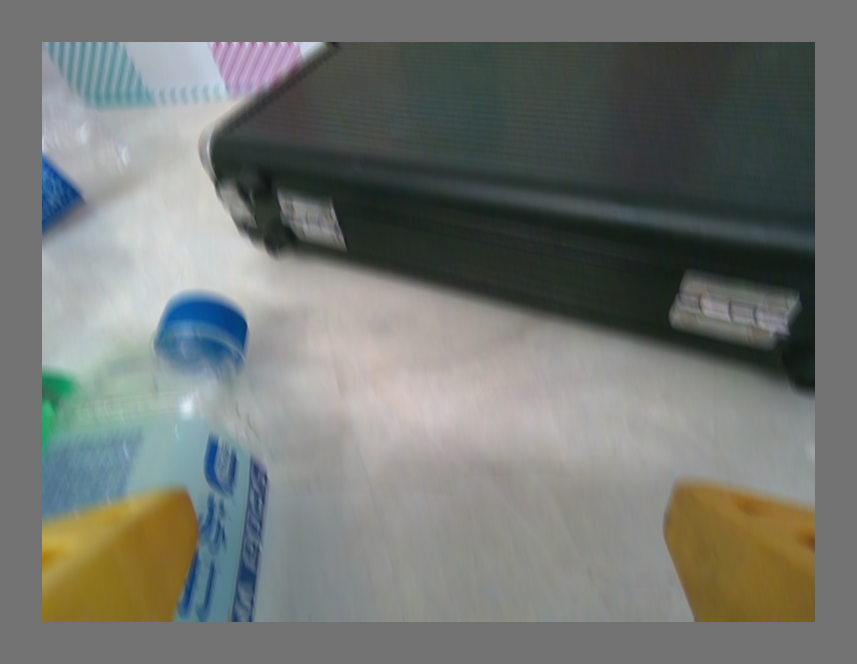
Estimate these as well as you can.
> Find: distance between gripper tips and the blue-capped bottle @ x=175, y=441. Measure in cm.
7.8
